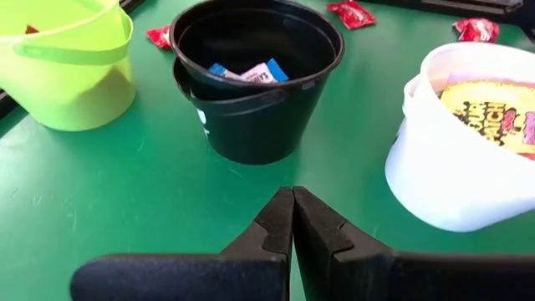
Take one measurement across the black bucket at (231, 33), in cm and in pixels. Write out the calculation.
Actual span ≈ 12.2 cm
Edge pixels: (176, 81), (324, 81)
Apparent span = 324 − 176 = 148 px
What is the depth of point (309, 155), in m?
0.296
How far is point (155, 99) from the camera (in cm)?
33.4
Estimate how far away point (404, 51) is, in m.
0.447
